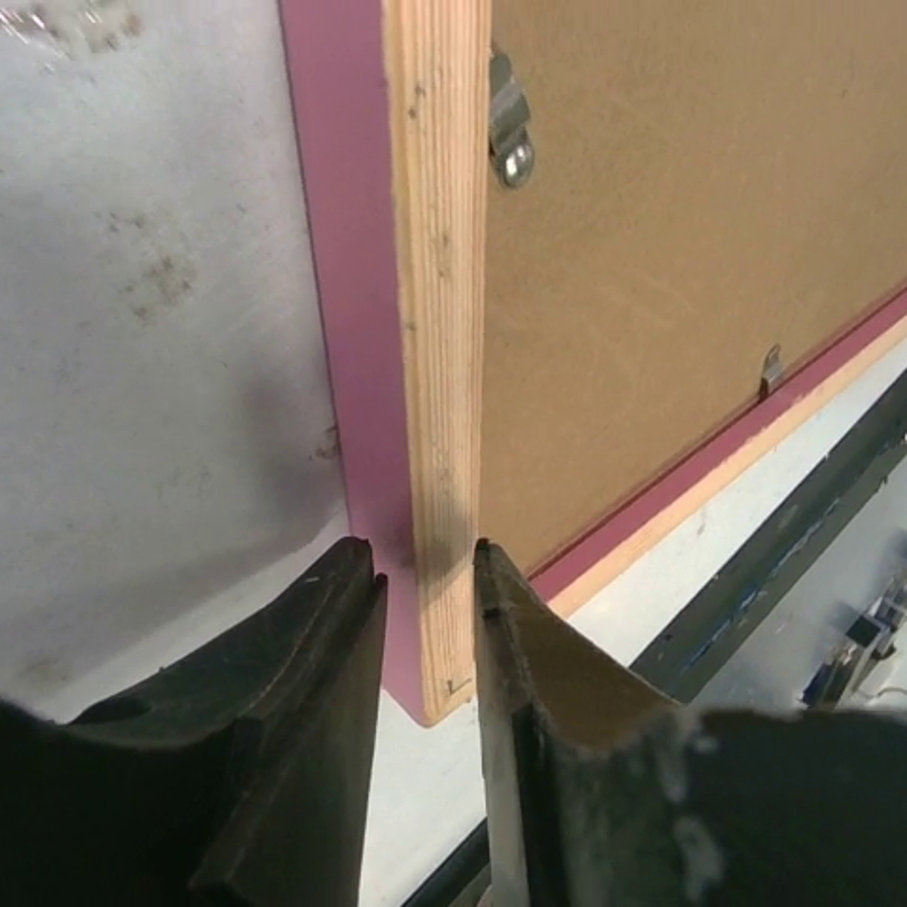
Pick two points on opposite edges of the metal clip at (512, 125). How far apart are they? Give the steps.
True size: about 1.7 cm
Endpoints: (512, 70), (512, 188)
Size in the image = 188 - 70 = 118 px
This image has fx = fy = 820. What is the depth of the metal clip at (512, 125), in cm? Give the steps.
Distance = focal length * true size / size in the image = 820 * 1.7 / 118 = 11.8 cm
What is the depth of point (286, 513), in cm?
14.6
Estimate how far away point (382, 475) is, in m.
0.139
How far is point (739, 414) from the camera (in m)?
0.256
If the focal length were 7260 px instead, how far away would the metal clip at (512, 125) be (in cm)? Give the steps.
Distance = focal length * true size / size in the image = 7260 * 1.7 / 118 = 104.6 cm
